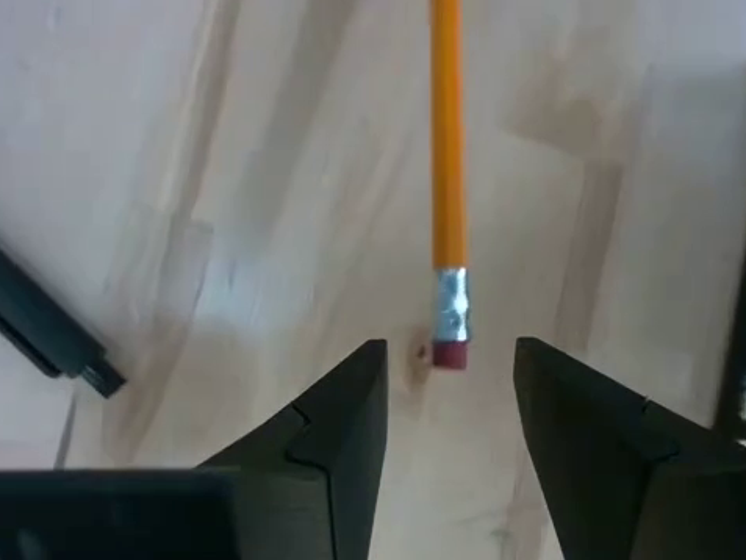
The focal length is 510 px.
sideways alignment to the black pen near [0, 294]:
Left: 11 cm
